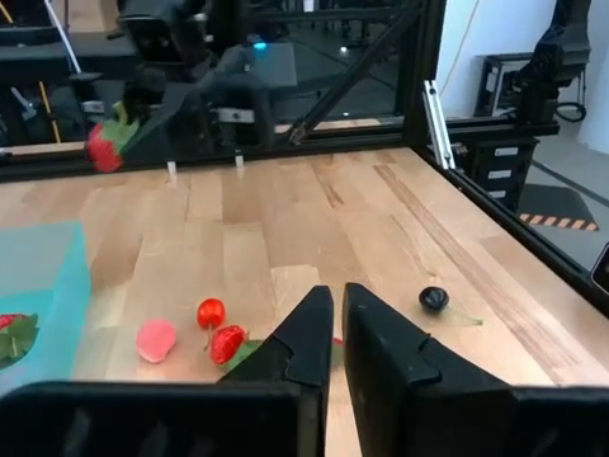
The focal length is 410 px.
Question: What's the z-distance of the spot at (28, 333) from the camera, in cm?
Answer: 32.3

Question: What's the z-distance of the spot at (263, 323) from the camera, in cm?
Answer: 35.7

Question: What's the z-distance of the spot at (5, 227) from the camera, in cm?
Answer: 50.7

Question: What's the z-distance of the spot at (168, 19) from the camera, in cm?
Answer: 29.5

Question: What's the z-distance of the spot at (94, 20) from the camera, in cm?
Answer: 103.5

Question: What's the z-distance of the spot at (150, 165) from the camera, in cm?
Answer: 65.8

